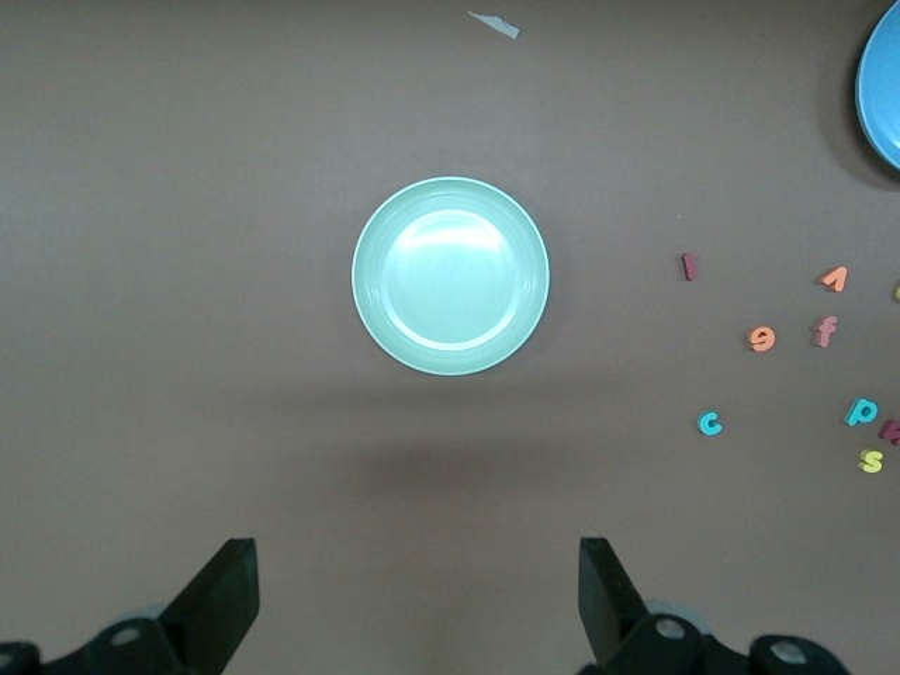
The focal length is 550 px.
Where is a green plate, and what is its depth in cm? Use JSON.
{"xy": [452, 267], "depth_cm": 56.3}
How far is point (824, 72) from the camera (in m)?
0.55
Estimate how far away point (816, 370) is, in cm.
58.6
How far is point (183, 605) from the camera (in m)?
0.12
